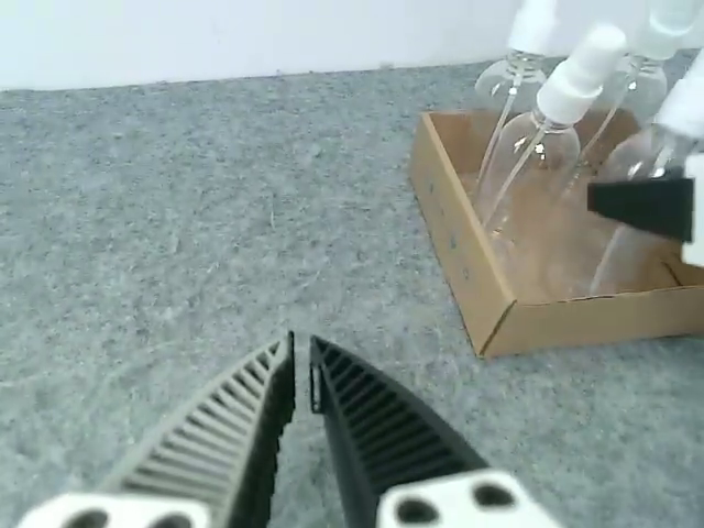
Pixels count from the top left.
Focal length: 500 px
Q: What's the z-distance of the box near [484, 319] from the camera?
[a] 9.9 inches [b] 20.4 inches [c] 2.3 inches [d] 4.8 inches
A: [a]
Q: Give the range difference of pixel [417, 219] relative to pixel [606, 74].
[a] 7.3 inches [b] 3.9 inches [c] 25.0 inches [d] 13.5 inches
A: [b]
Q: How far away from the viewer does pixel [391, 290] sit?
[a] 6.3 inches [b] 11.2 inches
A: [b]
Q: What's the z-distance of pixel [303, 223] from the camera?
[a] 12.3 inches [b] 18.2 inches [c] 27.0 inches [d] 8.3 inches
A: [a]
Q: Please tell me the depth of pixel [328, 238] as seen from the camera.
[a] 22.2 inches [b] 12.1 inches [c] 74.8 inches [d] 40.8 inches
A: [b]
